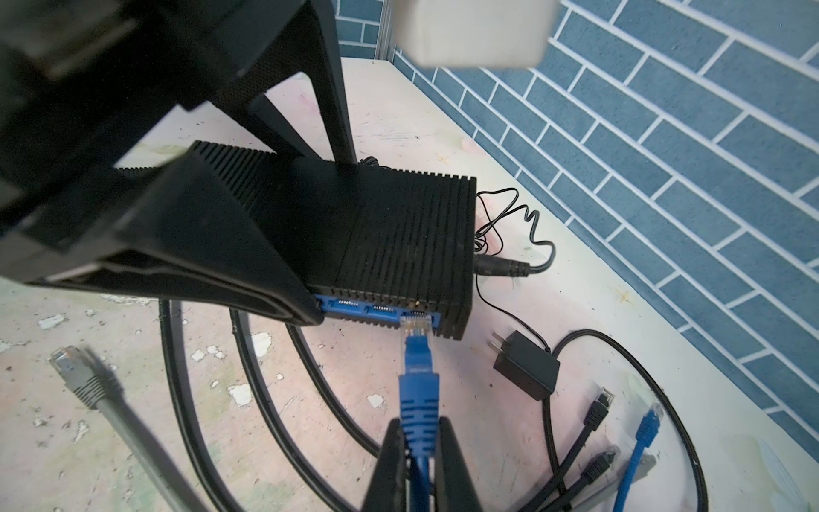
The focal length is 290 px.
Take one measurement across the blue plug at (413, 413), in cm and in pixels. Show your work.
Real span ~ 1.1 cm
Edge pixels: (400, 413), (437, 413)
Span in pixels = 437 - 400 = 37 px
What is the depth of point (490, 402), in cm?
25.4
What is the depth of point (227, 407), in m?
0.20
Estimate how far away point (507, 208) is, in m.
0.45
